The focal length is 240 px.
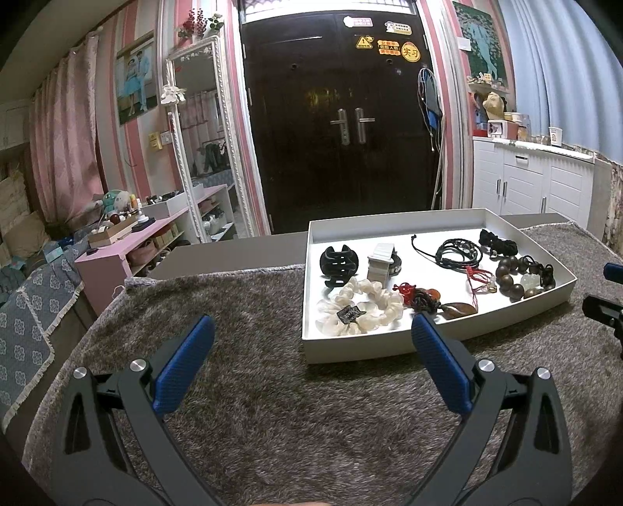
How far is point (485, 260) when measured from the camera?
10.84 inches

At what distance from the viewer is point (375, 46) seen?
1.281 m

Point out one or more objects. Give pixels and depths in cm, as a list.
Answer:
- grey-brown shaggy rug (272,389): 16.3 cm
- table (217,260): 38.5 cm

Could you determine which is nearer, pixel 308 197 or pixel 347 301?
pixel 347 301

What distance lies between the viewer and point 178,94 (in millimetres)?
1164

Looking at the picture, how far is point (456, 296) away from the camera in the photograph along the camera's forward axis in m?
0.227

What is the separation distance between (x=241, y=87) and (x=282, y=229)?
1.163 metres

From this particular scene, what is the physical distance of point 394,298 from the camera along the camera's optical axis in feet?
0.682

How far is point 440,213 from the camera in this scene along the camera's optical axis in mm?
366

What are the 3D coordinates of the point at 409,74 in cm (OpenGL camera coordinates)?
(74.8, 133.0, -136.4)

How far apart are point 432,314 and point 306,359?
0.412 feet

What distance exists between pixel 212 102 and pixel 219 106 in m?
0.146

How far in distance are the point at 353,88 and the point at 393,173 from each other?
712 mm

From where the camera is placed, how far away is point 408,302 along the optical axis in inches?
8.63

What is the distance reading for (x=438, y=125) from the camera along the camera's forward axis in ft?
4.905

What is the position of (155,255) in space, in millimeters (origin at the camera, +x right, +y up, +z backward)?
(-909, -39, -1188)

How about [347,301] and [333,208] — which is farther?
[333,208]

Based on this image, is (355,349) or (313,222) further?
(313,222)
